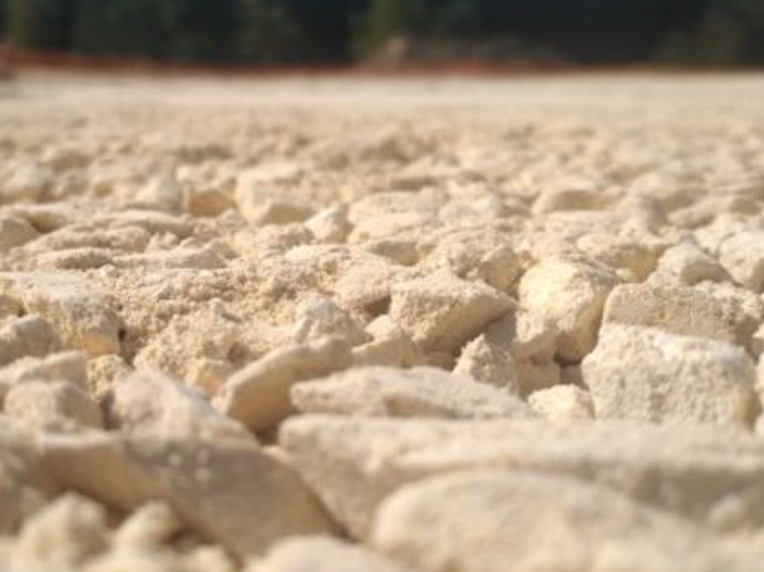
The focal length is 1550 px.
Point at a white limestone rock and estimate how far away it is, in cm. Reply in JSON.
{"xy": [404, 395], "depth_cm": 33.2}
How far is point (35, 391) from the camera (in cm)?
33.1
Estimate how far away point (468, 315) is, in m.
0.403
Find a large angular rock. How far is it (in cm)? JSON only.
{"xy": [191, 485], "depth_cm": 30.6}
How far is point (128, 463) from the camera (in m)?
0.307
